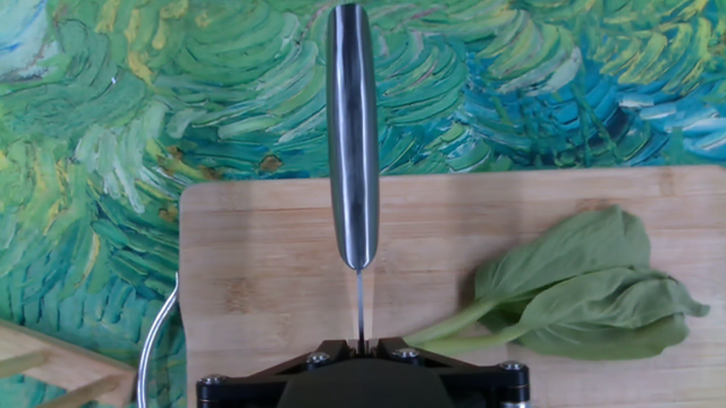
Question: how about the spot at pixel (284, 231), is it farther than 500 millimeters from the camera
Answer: No.

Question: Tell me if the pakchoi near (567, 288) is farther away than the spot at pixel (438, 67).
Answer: No.

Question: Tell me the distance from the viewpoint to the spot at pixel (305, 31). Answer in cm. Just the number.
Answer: 32.0

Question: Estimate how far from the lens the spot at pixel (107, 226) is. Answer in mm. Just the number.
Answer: 299

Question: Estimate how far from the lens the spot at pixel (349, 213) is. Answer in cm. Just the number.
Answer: 16.7

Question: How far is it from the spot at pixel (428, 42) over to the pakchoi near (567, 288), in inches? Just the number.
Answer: 6.7

